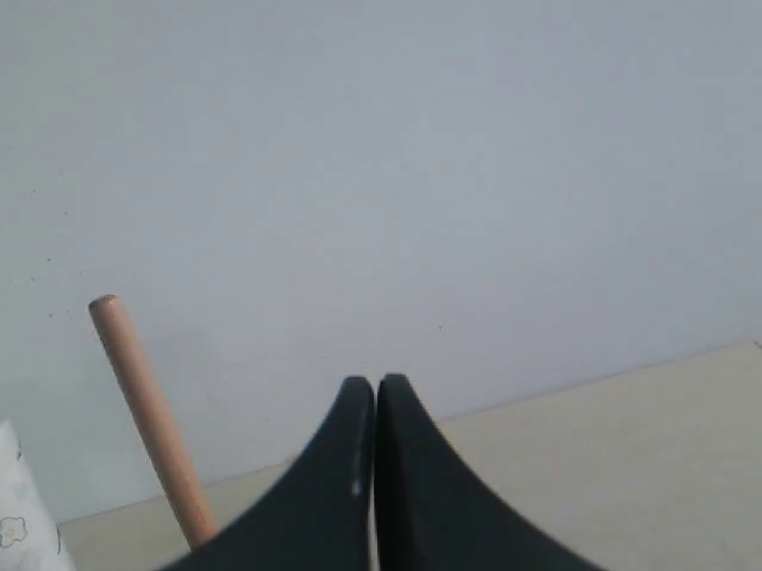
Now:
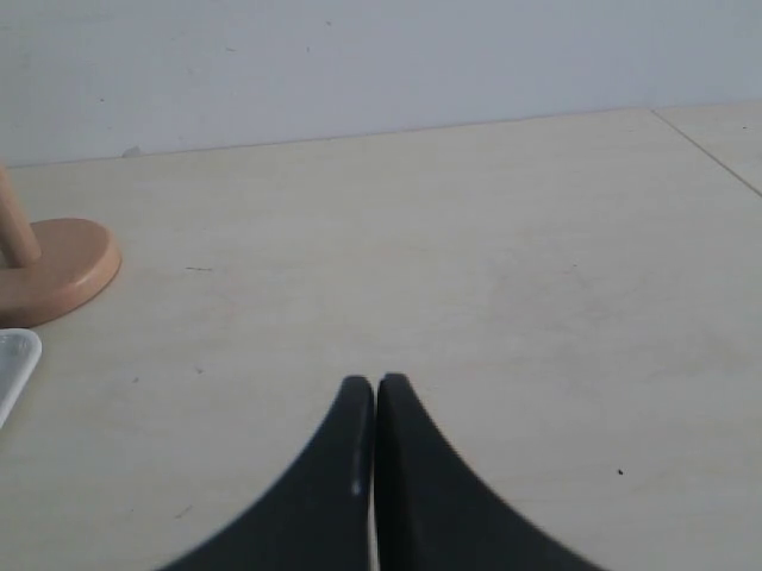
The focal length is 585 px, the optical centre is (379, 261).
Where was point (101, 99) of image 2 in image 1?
[269, 420]
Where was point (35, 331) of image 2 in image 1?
out of view
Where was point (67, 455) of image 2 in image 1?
out of view
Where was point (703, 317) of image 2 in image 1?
out of view
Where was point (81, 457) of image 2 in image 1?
out of view
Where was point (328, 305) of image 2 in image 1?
out of view
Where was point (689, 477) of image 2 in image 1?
out of view
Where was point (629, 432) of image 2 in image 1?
out of view
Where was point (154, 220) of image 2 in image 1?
hidden
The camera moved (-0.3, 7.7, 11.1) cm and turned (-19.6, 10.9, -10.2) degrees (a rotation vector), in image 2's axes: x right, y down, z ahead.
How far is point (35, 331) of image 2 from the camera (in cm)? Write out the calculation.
Match in image 1: out of view, so can't triangulate
Depth by eye ≈ 42.1 cm
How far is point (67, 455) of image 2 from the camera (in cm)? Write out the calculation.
Match in image 1: out of view, so can't triangulate
Depth by eye ≈ 33.0 cm
